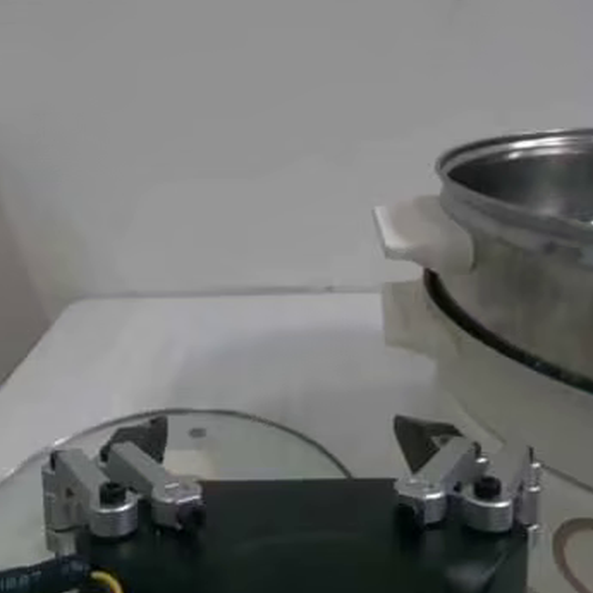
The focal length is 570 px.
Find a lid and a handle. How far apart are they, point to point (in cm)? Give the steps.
Lid: pixel (226, 446), depth ≈ 44.2 cm
Handle: pixel (421, 234), depth ≈ 30.0 cm
Difference across the image ≈ 18.7 cm
Depth difference = 44.2 − 30.0 = 14.2 cm
Total distance = √(difference across the image² + depth difference²) = √(18.7² + 14.2²) = 23.5 cm
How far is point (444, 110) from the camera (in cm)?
61.9
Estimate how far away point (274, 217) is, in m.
0.678
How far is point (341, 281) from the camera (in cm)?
70.6
